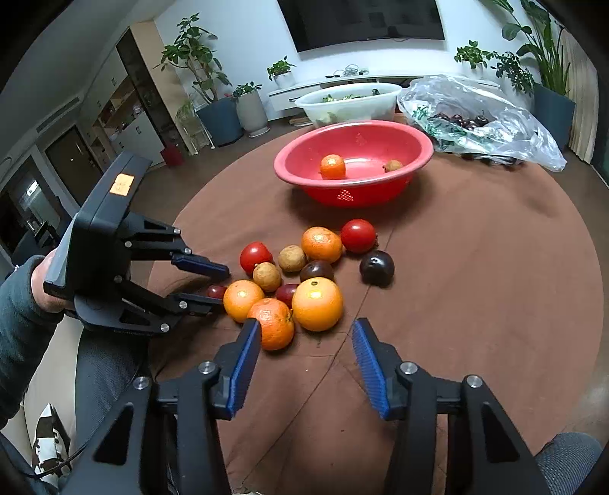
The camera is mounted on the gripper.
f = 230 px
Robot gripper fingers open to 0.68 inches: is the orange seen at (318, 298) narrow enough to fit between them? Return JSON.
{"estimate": false}
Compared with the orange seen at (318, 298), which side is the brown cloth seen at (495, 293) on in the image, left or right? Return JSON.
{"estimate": "right"}
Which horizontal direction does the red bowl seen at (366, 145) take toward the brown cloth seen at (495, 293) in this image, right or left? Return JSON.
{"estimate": "right"}
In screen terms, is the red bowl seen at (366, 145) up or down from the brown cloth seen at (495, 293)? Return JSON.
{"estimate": "up"}
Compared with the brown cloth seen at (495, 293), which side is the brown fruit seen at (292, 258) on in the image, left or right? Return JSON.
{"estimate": "left"}
